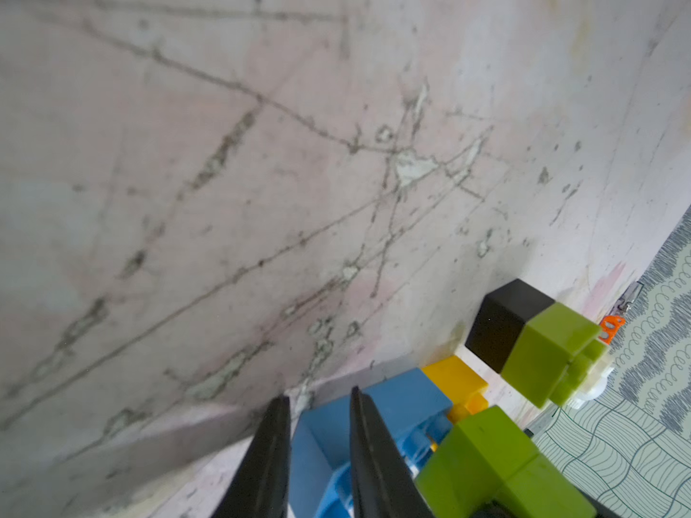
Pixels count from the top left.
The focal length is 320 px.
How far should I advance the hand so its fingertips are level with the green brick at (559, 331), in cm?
4.1 centimetres
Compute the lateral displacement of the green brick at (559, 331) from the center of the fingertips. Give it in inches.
3.9 inches right
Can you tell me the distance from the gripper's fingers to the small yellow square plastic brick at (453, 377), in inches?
3.1 inches
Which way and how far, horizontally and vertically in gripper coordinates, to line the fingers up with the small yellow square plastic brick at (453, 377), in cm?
6.0 centimetres right; 3.2 centimetres down
